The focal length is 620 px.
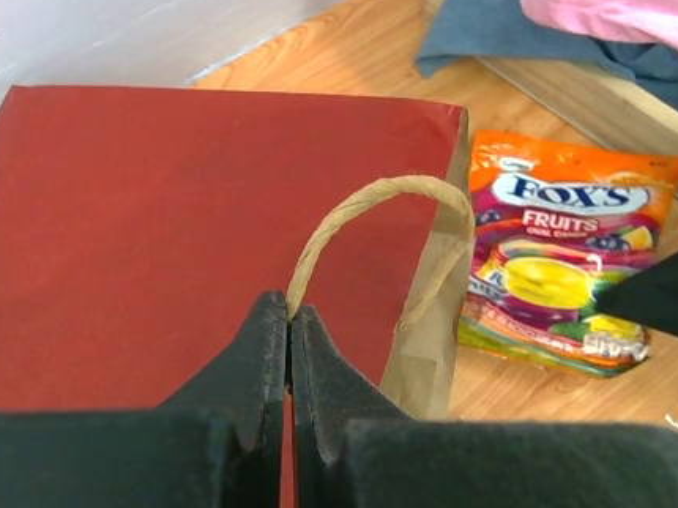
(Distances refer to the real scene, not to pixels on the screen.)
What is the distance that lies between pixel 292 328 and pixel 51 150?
0.27 m

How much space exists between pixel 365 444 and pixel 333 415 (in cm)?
4.6

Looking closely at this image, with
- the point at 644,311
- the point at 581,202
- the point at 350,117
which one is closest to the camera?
the point at 350,117

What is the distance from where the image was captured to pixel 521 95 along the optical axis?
19.56 inches

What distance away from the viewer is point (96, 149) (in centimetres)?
32.0

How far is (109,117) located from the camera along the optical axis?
1.088ft

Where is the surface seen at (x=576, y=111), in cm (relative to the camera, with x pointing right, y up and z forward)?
(17.8, 10.8, 47.5)

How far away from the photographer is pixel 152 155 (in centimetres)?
30.9

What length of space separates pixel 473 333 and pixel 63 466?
0.37m

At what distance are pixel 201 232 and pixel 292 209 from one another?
0.04 m

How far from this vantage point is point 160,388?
0.25 metres

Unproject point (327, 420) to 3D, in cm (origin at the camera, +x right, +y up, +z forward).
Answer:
(-0.2, -2.1, 7.7)

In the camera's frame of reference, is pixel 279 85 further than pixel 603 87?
Yes

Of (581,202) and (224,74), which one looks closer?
(581,202)

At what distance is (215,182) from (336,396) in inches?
8.55

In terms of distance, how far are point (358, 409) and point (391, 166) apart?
0.625ft

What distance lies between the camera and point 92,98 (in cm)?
34.6

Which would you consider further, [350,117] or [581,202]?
[581,202]

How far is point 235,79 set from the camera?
0.49m

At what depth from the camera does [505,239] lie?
41.2 cm

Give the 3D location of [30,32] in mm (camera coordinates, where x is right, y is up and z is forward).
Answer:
(-185, 133, 351)

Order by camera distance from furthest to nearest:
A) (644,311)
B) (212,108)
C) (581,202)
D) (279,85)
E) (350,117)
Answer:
(279,85), (581,202), (644,311), (212,108), (350,117)

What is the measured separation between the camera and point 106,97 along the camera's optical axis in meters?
0.34
